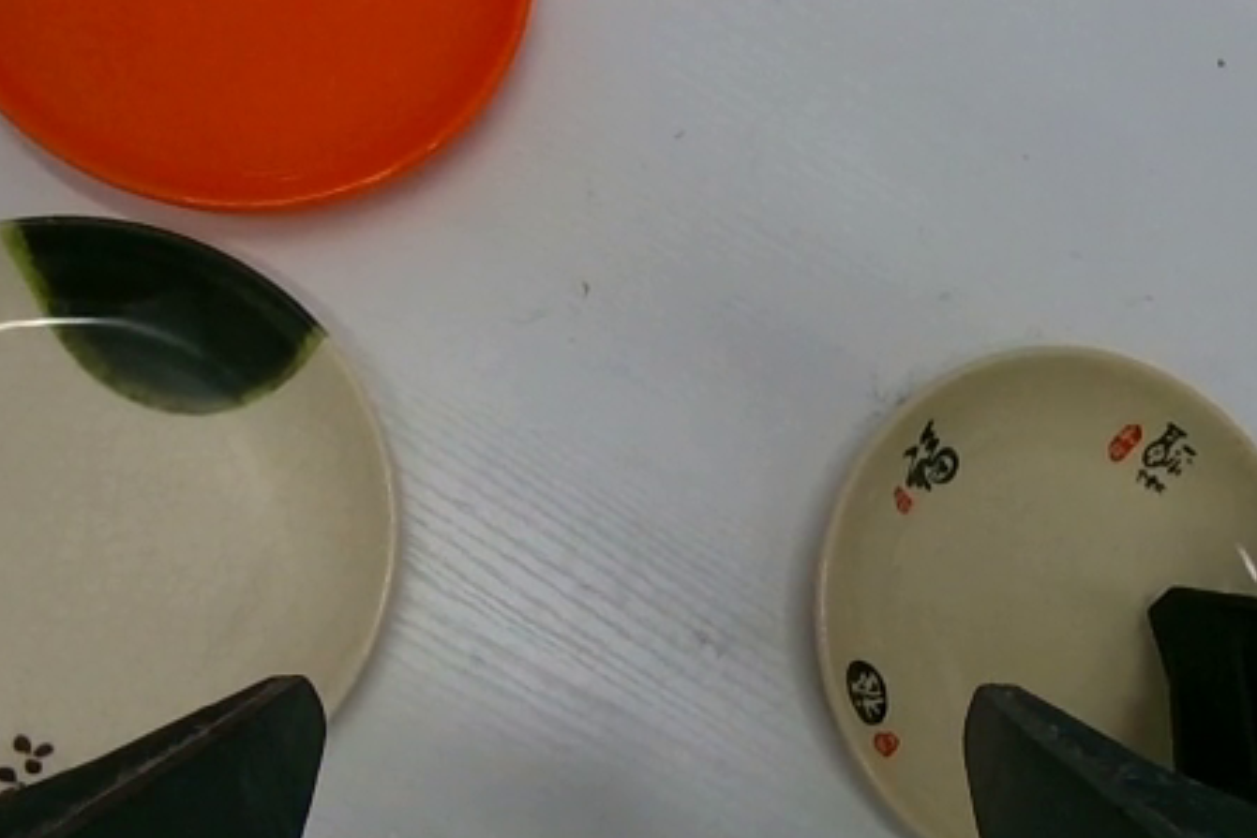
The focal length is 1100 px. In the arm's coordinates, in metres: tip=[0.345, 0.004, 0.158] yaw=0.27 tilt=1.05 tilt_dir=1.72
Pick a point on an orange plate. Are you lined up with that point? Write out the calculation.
Orange plate: at (217, 12)
Where the gripper would land, going straight down: (547, 723)
Gap right in the image ≈ -0.092 m
Gap up in the image ≈ 0.183 m
Image right, in the arm's axes = (cos(yaw), sin(yaw)) = (cos(0.27), sin(0.27)) = (0.964, 0.267)
Image up, in the arm's axes = (-sin(yaw), cos(yaw)) = (-0.267, 0.964)
Move = gap right · image right + gap up · image up = -0.092 · (0.964, 0.267) + 0.183 · (-0.267, 0.964) = (-0.138, 0.152) m
Target = tip + move = (0.345, 0.004) + (-0.138, 0.152) = (0.207, 0.156) m
Length of the move = √((-0.138)² + 0.152²) = 0.205 m
Lined up (within 0.02 m)? 0.205 ≥ 0.02, so no
